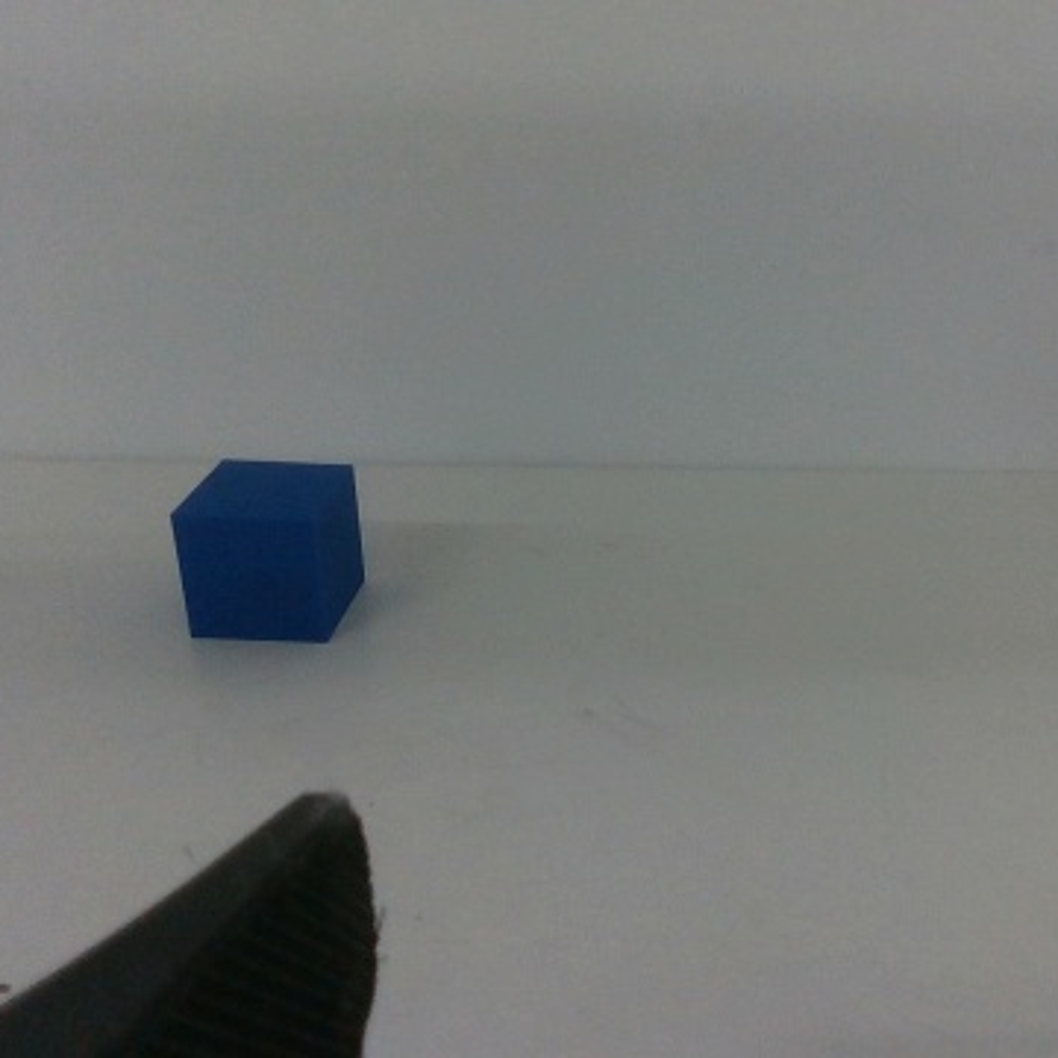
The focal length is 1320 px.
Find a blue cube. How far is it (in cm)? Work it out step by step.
Pixel: (268, 524)
Endpoints: (177, 552), (360, 552)
Size in pixels = 360 - 177 = 183 px
True size ≈ 6.8 cm
Depth = focal length · true size / size in pixels = 1320 · 6.8 / 183 = 49.0 cm
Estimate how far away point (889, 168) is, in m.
0.603
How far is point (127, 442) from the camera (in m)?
0.657
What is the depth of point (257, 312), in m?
0.629
